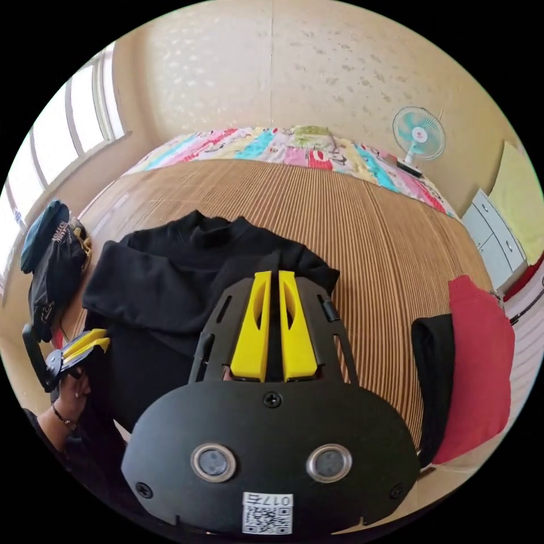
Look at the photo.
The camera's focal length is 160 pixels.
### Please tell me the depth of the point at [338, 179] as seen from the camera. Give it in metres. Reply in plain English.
The depth of the point at [338, 179] is 0.539 m.

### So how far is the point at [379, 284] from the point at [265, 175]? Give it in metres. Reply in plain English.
Between the point at [379, 284] and the point at [265, 175], the distance is 0.540 m.

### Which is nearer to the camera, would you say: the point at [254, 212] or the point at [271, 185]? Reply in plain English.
Looking at the point at [254, 212] and the point at [271, 185], the camera sits closer to the point at [254, 212].

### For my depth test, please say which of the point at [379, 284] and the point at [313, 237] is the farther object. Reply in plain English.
Between the point at [379, 284] and the point at [313, 237], the greater distance from the camera belongs to the point at [313, 237].

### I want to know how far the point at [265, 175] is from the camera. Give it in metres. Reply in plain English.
The point at [265, 175] has a depth from the camera of 0.536 m.

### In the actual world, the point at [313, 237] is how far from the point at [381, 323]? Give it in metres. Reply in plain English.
The real-world distance between the point at [313, 237] and the point at [381, 323] is approximately 0.246 m.

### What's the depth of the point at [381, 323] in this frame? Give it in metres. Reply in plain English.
In camera coordinates, the point at [381, 323] has a depth of 0.260 m.

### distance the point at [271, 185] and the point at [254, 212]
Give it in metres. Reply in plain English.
The distance of the point at [271, 185] from the point at [254, 212] is about 0.168 m.

